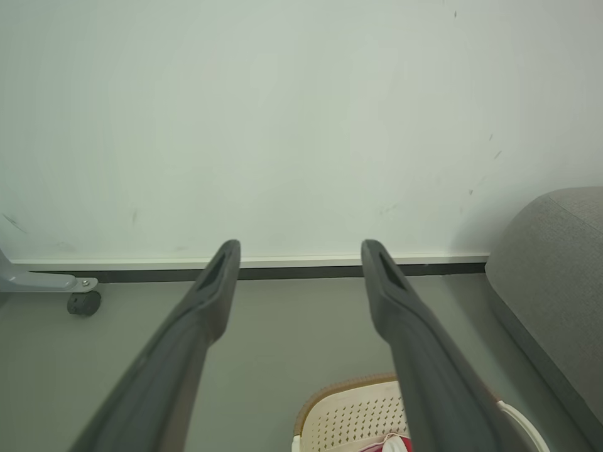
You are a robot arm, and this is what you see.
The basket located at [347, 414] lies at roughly 17.2in from the camera.
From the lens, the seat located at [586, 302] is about 17.8in away.
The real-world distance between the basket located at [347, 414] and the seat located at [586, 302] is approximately 16.2in.
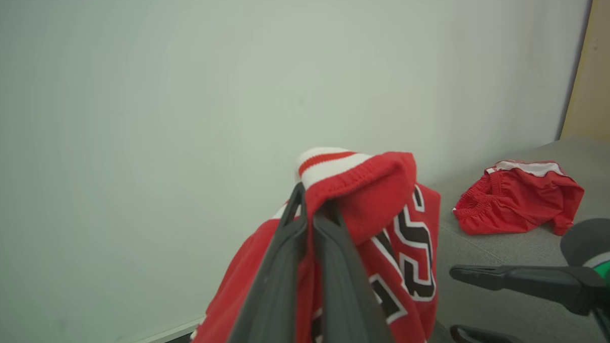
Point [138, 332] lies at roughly 22.5in from the camera.
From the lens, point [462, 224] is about 19.3in away.
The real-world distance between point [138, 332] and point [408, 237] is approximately 29.1in.
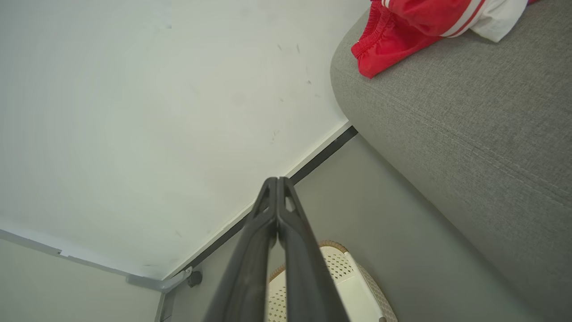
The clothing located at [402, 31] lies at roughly 10.0in from the camera.
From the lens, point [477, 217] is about 8.2in away.
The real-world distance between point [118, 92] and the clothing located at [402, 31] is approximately 25.0in.
